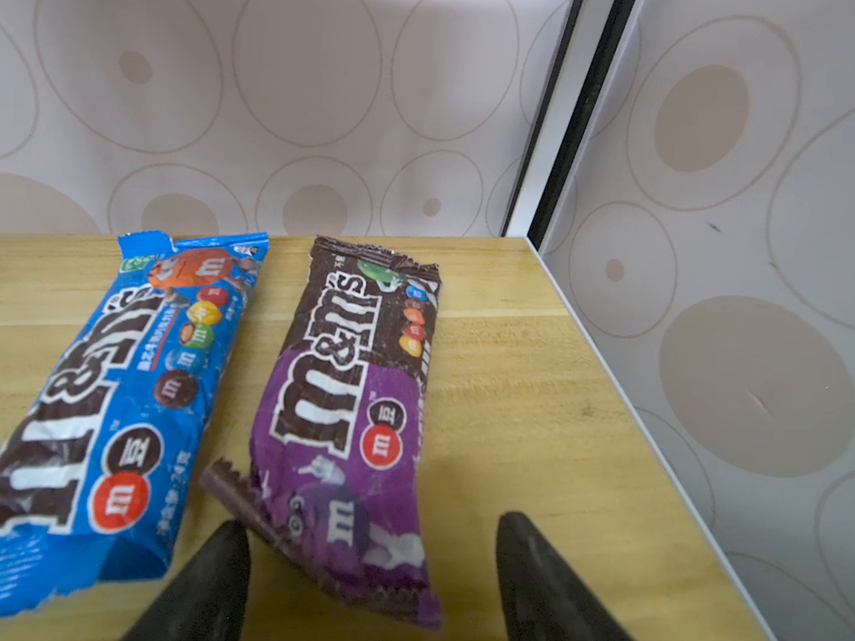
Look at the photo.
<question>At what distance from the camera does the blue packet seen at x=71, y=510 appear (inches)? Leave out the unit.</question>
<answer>3.7</answer>
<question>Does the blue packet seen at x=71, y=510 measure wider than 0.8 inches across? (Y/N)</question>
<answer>Y.</answer>
